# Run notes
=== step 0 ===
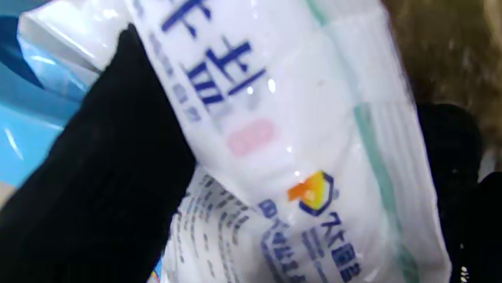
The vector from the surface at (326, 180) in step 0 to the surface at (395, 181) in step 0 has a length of 1.2 centimeters.
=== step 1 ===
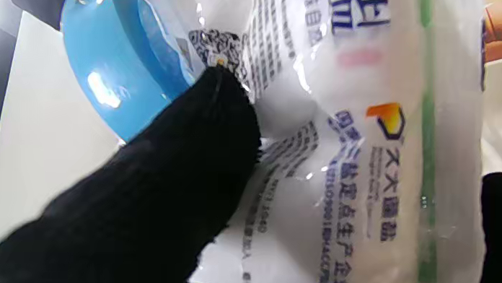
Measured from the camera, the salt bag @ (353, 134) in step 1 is 7.5 centimeters away.
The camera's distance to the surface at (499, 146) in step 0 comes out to 9.0 centimeters.
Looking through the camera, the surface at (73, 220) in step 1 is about 6.4 centimeters away.
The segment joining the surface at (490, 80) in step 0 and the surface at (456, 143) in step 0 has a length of 1.4 centimeters.
